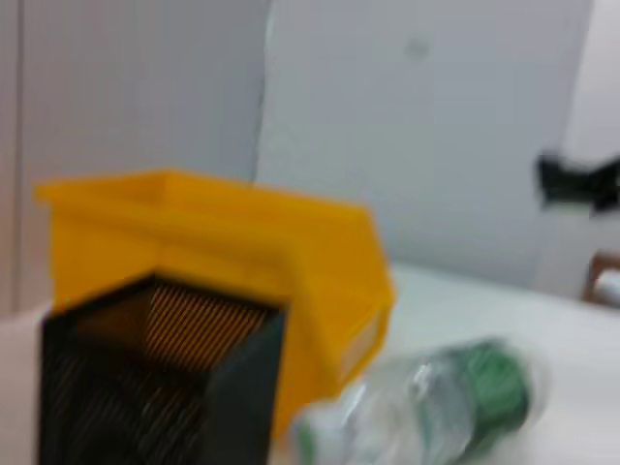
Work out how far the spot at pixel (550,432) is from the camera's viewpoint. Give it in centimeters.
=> 34.8 cm
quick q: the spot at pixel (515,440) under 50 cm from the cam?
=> yep
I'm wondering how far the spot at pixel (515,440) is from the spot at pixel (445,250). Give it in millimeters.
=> 418 mm
